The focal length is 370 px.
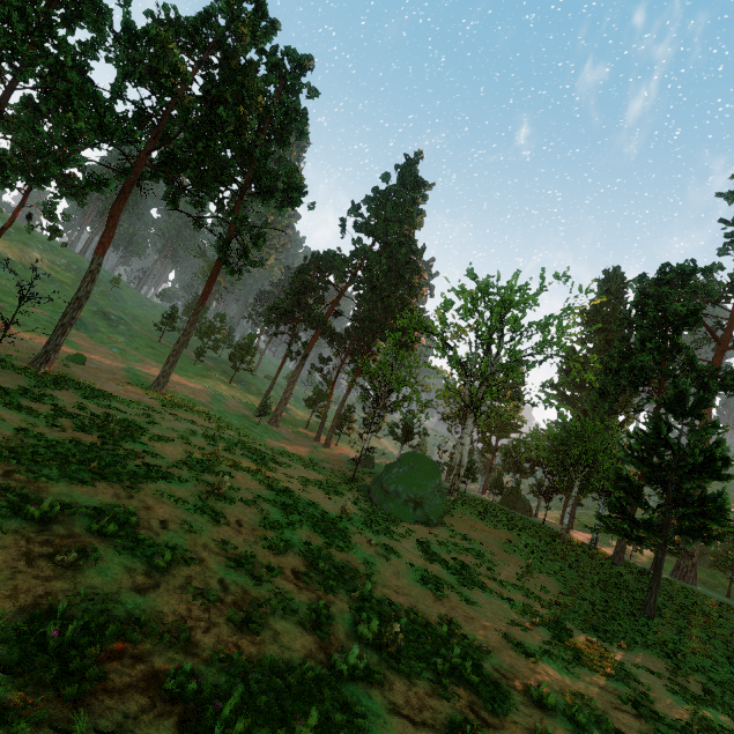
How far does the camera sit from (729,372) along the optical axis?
25346 millimetres

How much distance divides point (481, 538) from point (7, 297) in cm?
5355

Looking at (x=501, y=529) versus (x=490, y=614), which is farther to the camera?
(x=501, y=529)

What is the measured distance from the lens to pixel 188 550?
33.2ft

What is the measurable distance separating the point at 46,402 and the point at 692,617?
125 feet

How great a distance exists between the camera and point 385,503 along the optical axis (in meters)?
27.9

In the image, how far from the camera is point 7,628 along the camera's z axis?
17.9 ft

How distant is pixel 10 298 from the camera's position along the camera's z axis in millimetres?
40866

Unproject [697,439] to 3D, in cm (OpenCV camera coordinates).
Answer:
(2263, 500, 2526)

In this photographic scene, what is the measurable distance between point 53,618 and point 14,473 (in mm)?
6797

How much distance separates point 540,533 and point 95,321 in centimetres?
5809

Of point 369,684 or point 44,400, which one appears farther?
point 44,400

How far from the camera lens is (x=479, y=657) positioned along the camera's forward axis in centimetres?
1132

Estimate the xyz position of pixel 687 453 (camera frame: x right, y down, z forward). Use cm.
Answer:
(1932, 524, 2227)

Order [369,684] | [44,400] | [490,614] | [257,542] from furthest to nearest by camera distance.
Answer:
[44,400], [490,614], [257,542], [369,684]

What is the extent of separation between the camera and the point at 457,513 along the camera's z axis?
99.6ft

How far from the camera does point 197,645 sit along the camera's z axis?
6.89 meters

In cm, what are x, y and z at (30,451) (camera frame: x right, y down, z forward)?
(-1068, 269, 1176)

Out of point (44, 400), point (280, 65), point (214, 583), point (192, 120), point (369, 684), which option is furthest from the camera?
point (280, 65)

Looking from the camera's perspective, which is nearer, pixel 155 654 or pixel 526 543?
pixel 155 654

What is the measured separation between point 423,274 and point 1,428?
146 ft

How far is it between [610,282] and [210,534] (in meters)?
68.2

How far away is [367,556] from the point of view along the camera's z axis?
625 inches
